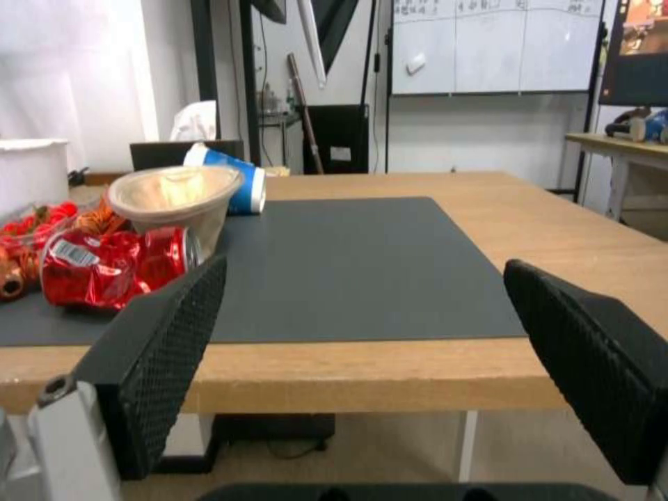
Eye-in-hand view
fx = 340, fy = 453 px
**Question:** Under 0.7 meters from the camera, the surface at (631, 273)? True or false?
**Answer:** True

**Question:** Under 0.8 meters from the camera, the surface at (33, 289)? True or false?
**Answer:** True

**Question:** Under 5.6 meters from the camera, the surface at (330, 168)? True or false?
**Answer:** True

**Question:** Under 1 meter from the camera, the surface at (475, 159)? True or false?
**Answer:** False

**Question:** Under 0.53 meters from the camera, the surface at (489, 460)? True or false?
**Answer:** False

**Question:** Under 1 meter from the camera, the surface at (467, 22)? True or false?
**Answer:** False

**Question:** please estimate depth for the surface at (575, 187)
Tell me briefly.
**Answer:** About 2.71 meters.

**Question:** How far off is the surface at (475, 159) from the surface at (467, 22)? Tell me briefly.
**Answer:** The distance is about 0.89 meters.

